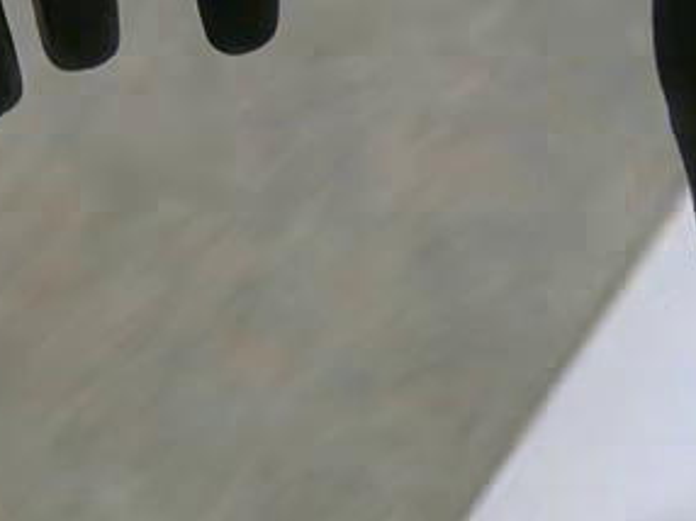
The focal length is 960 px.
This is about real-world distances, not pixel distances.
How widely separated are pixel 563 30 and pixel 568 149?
6.5cm

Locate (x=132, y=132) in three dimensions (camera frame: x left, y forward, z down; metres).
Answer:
(0.117, 0.514, -0.069)

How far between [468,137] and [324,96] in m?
0.082

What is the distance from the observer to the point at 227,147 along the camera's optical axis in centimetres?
52.1

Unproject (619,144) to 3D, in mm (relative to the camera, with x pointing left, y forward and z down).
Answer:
(-147, 551, -62)

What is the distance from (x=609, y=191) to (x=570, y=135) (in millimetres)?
38

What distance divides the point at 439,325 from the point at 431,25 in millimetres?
163

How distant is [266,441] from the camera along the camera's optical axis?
0.522m

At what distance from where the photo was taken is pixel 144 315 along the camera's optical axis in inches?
20.22

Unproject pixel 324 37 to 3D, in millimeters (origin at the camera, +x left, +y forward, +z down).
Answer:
(14, 529, -120)

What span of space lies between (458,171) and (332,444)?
165 millimetres

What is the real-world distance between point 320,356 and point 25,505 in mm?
182

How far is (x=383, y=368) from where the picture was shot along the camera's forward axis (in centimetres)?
53.2

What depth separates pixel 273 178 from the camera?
20.64 inches

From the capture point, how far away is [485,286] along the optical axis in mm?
540

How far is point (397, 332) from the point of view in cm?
53.3

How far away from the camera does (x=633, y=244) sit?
0.551 meters

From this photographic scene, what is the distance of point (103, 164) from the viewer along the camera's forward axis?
0.511 meters
